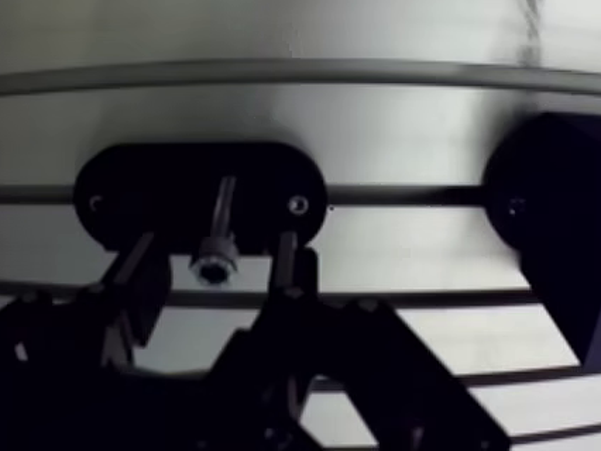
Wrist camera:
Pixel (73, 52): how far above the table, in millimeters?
about 0 millimetres
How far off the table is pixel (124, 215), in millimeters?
about 16 millimetres
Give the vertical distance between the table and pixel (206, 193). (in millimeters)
about 15 millimetres
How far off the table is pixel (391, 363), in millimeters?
about 116 millimetres
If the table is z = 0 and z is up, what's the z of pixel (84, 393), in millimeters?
about 132 millimetres
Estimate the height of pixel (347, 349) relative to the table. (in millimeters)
about 102 millimetres
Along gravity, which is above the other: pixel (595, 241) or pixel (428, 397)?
pixel (428, 397)
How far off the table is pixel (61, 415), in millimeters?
about 139 millimetres
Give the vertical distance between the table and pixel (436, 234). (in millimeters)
about 0 millimetres
